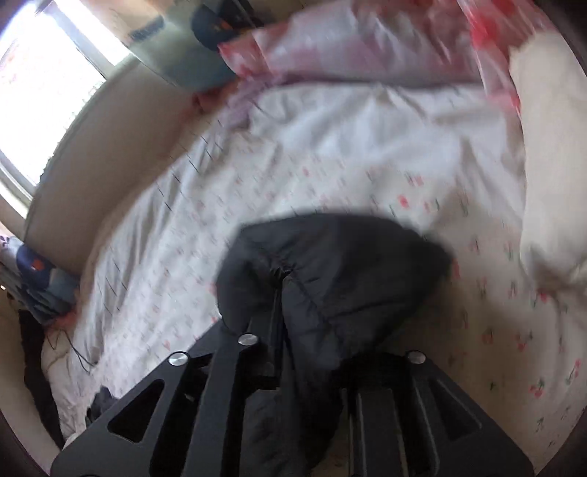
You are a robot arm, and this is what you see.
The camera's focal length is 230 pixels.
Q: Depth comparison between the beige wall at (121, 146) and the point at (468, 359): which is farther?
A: The beige wall at (121, 146).
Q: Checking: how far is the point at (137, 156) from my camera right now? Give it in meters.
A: Roughly 0.616 m.
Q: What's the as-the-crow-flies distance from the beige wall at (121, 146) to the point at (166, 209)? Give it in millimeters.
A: Roughly 479 mm.
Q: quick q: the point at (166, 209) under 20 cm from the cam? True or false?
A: False.
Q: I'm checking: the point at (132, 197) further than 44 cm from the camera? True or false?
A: True.
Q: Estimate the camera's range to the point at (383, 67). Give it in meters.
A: Roughly 0.219 m.
